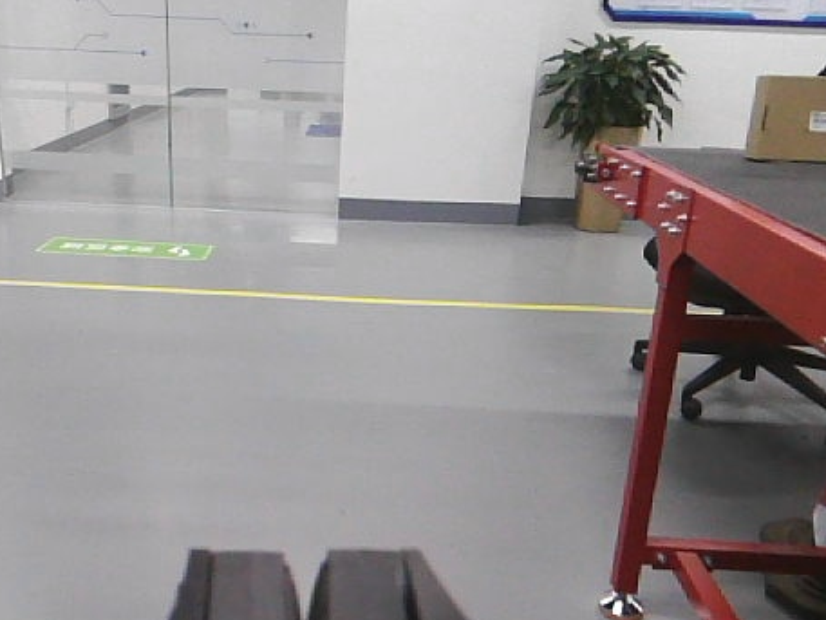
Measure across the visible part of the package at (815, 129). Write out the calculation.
Actual size ≈ 14.6 cm
Edges: (814, 160), (817, 77)
Size in the image = √((817 - 814)² + (160 - 77)²) = 83 px
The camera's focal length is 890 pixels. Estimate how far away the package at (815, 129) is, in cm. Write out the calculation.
Distance = focal length · actual size / size in the image = 890 · 14.6 / 83 = 156.6 cm
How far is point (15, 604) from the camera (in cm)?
158.7
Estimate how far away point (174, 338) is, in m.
2.899
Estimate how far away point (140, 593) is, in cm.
162.6
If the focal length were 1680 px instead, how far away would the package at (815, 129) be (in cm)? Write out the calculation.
Distance = focal length · actual size / size in the image = 1680 · 14.6 / 83 = 295.5 cm
